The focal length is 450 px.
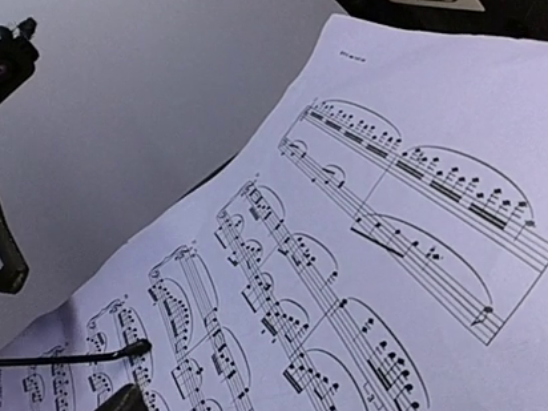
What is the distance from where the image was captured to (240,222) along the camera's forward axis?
0.205 m

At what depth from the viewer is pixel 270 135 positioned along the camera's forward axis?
0.227m

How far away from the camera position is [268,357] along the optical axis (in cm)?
15.3

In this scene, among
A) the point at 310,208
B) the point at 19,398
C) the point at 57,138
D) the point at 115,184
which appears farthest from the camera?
the point at 115,184

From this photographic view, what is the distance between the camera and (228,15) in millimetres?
642

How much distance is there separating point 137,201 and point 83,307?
49.3 cm

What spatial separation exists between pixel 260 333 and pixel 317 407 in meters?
0.041

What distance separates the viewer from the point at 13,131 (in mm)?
573

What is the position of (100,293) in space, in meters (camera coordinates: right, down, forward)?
(-0.094, 0.048, 0.232)

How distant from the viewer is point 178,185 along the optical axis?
72.8cm

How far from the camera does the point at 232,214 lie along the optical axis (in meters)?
0.212

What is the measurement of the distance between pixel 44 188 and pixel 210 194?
20.04 inches

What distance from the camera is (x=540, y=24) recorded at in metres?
2.618

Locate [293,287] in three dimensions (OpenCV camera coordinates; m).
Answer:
(0.007, 0.030, 0.164)

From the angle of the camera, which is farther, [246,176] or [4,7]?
[4,7]

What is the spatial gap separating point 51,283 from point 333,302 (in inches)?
26.95

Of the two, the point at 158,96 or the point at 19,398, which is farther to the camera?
the point at 158,96

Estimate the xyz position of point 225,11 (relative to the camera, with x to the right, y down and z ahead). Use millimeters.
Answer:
(-77, -290, 638)

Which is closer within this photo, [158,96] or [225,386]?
[225,386]

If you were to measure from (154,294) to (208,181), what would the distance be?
0.066 m

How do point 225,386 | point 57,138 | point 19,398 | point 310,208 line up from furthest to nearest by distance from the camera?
1. point 57,138
2. point 19,398
3. point 310,208
4. point 225,386

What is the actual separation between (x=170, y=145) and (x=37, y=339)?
1.621ft

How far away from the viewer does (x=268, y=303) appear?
16.8cm
